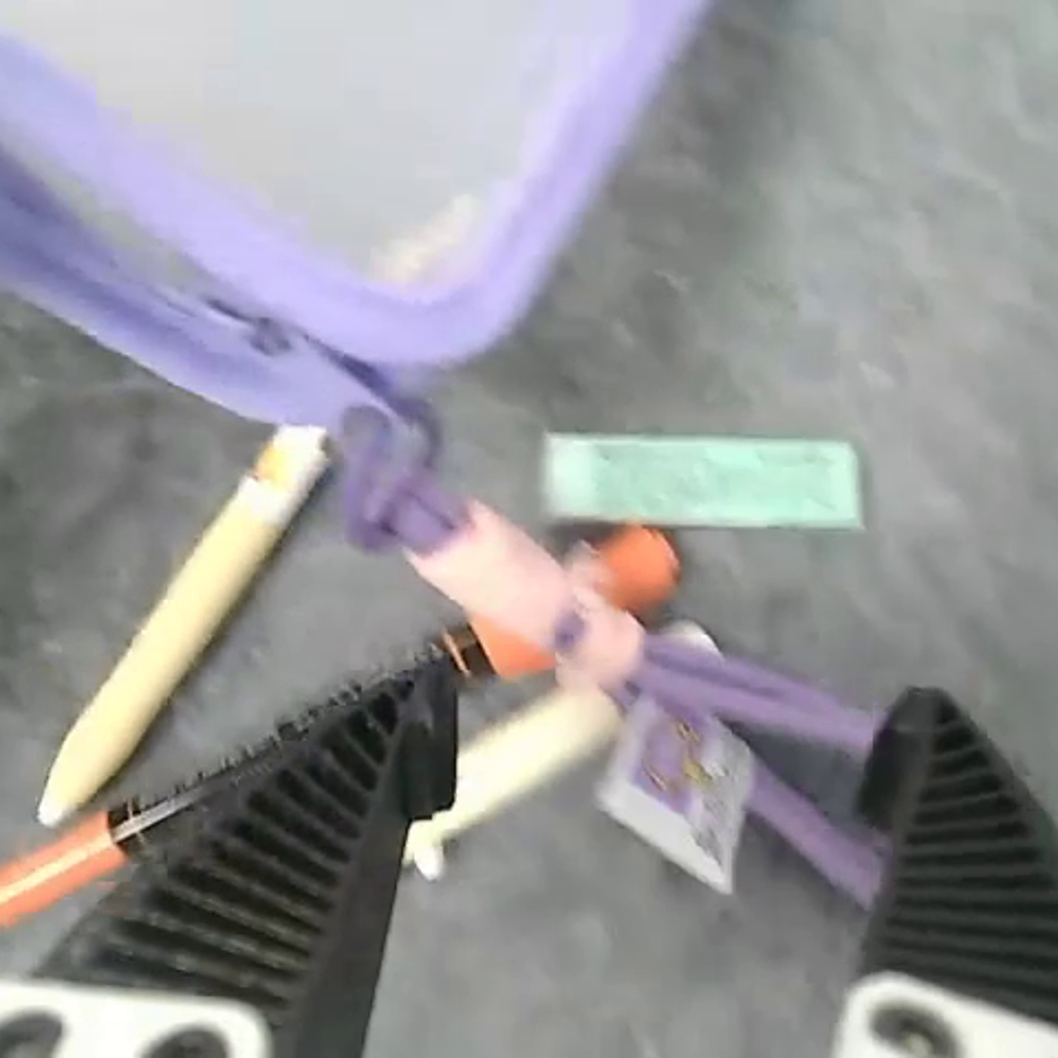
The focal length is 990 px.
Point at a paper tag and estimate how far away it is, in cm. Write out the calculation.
Pixel: (616, 479)
Endpoints: (544, 478), (857, 484)
Size in pixels = √((857 - 544)² + (484 - 478)²) = 313 px
True size ≈ 6.0 cm
Distance = focal length × true size / size in pixels = 990 × 6.0 / 313 = 19.0 cm
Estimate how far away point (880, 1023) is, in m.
0.074
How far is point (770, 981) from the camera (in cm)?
19.1
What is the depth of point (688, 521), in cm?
18.8
